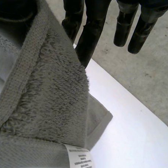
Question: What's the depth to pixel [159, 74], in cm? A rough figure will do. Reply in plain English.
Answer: Measured from the camera, pixel [159, 74] is 60 cm away.

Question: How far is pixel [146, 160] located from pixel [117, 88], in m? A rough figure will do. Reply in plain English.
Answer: Pixel [146, 160] and pixel [117, 88] sit about 0.29 m from each other.

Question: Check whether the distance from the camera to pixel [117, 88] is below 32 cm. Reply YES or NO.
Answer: NO

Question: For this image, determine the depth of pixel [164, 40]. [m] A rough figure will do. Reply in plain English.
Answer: Pixel [164, 40] lies at roughly 0.57 m from the camera.

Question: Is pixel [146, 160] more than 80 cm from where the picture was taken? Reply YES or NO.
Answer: NO

